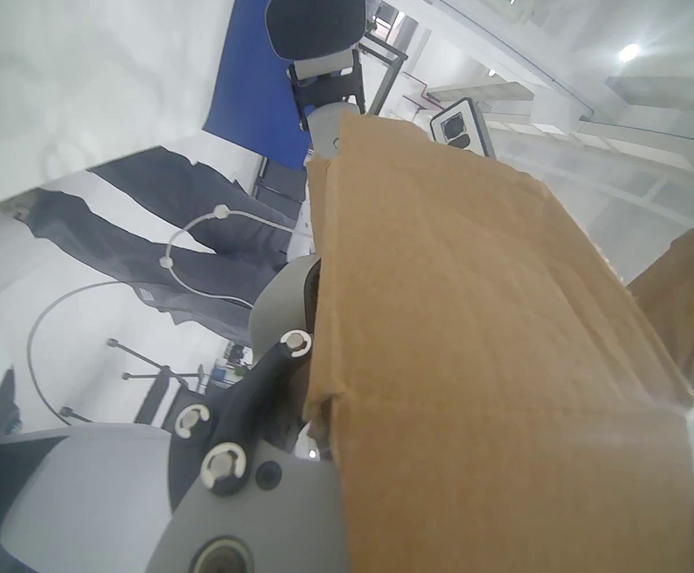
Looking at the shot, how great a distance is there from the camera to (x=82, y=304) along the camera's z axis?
1.354 meters

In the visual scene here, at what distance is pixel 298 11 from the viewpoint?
0.144 metres

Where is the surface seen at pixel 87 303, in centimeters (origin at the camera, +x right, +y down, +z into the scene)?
(-142.9, 9.6, 139.6)

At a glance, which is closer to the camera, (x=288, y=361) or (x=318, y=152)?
(x=288, y=361)

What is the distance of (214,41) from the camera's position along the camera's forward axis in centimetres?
37.3

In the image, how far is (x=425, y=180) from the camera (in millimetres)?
96

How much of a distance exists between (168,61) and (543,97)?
729.9 centimetres

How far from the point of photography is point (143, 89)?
0.877 ft

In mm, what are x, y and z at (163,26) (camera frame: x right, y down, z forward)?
(-190, -269, 253)

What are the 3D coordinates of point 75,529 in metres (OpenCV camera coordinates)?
(-0.272, 0.245, 0.235)

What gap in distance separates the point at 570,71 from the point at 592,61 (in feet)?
1.344

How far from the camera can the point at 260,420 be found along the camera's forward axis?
0.227ft

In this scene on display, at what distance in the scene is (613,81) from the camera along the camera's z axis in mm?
4538

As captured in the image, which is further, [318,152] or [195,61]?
[195,61]

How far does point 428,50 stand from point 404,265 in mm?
8066

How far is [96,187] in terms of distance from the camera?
1139mm

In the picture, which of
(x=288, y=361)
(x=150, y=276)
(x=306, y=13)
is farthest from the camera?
(x=150, y=276)

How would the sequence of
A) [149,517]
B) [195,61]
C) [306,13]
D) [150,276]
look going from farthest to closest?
[150,276], [195,61], [149,517], [306,13]

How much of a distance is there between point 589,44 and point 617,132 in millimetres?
1648

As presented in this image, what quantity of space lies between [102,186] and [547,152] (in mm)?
7651

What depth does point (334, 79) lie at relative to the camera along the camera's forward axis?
18.0cm

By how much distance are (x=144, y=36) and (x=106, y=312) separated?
75.80 inches

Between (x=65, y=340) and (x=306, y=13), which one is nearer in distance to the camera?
(x=306, y=13)
